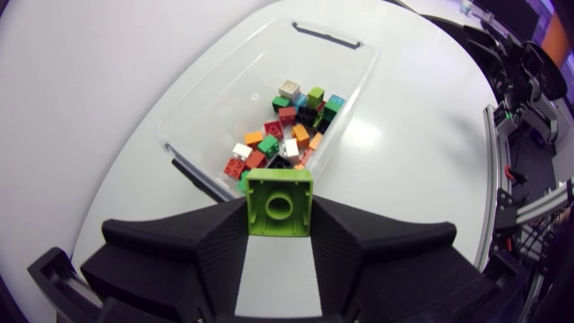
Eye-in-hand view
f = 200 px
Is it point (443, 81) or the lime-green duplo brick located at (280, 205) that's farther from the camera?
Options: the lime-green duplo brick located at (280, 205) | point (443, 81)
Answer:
point (443, 81)
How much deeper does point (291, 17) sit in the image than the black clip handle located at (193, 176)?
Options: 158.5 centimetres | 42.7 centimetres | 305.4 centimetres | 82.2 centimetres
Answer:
42.7 centimetres
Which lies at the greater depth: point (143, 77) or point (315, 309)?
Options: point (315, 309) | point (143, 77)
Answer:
point (143, 77)
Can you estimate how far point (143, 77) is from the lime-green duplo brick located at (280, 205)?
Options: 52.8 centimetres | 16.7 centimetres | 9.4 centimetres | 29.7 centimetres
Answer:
52.8 centimetres
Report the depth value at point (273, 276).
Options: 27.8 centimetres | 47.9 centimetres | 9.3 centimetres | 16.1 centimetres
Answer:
27.8 centimetres
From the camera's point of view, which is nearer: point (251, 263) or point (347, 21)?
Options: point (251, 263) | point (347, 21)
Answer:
point (251, 263)
